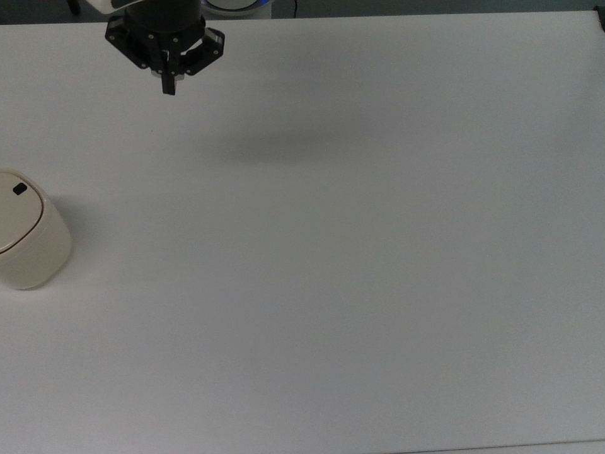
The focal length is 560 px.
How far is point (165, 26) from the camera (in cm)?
54.7
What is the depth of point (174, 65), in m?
0.633
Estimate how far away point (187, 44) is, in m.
0.604
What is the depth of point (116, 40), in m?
0.603
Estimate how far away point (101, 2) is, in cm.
46.9
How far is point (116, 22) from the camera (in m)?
0.597
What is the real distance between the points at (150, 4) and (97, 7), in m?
0.066
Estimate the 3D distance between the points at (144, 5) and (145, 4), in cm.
0.3
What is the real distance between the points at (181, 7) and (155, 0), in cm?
2.6
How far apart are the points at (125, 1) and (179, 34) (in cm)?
11.2
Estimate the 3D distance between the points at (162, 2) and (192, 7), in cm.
3.5
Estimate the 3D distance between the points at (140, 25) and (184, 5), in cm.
5.1
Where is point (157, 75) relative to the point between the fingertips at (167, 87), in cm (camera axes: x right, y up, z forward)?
-0.7, 0.6, -3.0
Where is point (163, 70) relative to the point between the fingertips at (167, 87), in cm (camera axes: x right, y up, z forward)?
0.3, 1.0, -3.9
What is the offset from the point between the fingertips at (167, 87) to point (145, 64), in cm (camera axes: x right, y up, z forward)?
-1.5, 1.2, -5.3
